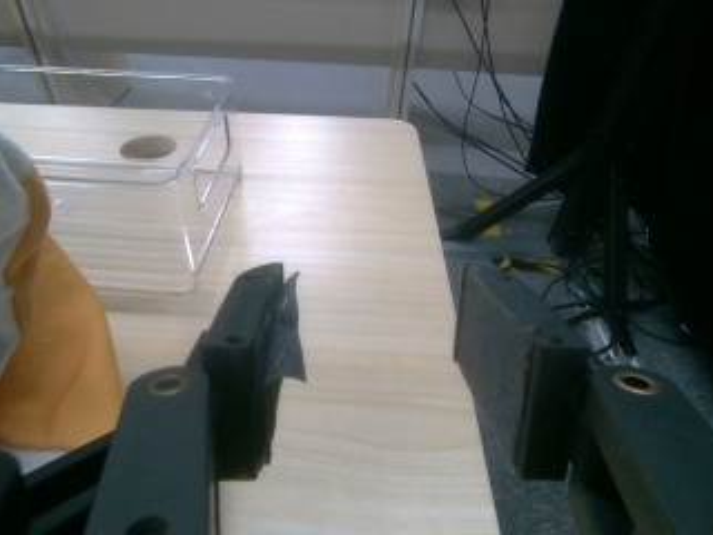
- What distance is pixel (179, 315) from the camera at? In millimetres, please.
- 284 mm
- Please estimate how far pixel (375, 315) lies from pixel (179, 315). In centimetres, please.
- 11.7 cm
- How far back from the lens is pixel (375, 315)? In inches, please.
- 11.6 in
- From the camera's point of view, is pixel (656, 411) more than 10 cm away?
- No
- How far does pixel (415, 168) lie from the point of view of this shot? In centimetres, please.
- 43.2 cm
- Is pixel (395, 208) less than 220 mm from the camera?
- No
